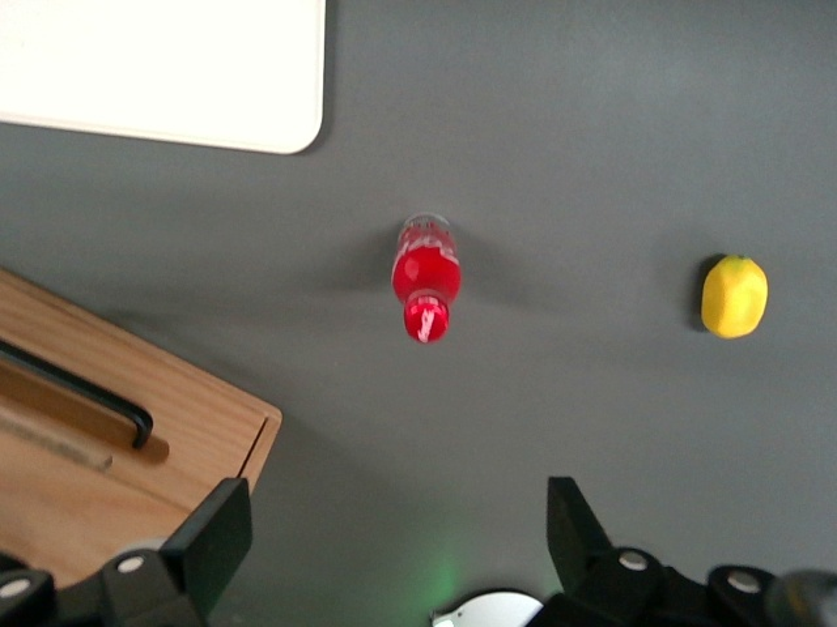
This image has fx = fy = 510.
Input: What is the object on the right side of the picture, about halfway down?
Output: A yellow lemon
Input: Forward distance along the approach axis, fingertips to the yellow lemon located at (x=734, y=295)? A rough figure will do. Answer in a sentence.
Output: The gripper's remaining advance to be level with the yellow lemon located at (x=734, y=295) is 31 centimeters.
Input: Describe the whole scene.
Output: A plain grey surface holds a small red bottle near the middle and a yellow lemon to the right. A white, round-cornered panel is at the top left, and a wooden piece with a black handle is at the lower left. Black gripper fingers reach in from the bottom edge.
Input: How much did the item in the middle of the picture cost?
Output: Can't tell from the photo
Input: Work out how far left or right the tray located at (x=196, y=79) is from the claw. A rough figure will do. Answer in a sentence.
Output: The left-right offset of the tray located at (x=196, y=79) with respect to the end effector is 18 centimeters to the left.
